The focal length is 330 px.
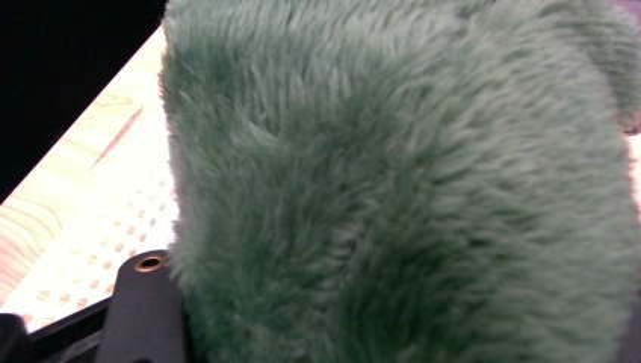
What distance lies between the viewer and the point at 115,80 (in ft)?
1.381

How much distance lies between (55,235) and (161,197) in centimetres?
13.5

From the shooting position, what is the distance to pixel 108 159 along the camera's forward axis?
355 millimetres

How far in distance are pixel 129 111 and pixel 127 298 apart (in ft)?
1.257

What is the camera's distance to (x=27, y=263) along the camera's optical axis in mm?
305

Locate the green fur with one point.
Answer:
(393, 182)

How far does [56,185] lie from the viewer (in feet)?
1.143

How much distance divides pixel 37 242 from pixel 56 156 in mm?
106

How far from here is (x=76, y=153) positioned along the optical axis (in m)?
0.367

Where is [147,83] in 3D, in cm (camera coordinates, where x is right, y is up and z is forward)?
(-21.5, 12.1, 40.8)

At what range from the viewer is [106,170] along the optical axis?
13.69 inches

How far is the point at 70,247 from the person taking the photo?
0.239m

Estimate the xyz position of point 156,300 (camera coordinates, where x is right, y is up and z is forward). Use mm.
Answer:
(-36, -26, 71)

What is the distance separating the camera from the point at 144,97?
1.304 ft

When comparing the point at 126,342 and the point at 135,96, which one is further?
the point at 135,96
